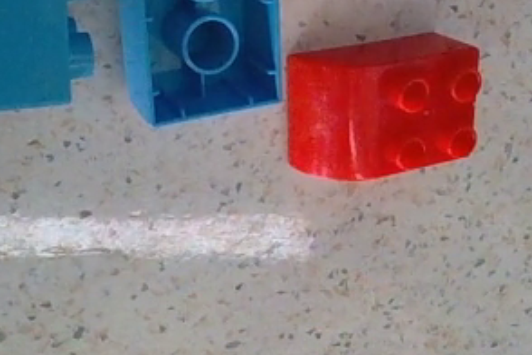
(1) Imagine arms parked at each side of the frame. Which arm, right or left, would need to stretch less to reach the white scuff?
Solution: left
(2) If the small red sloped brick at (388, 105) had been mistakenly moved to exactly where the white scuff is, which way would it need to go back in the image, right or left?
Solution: right
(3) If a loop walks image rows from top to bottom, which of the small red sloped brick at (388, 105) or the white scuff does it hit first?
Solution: the small red sloped brick
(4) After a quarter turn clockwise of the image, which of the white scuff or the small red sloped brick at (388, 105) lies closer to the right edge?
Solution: the small red sloped brick
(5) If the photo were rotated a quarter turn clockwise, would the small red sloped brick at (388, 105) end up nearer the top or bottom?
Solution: bottom
